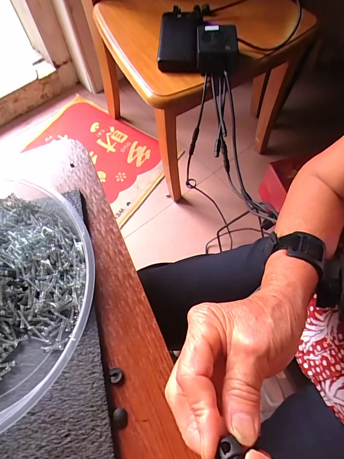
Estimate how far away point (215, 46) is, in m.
0.52
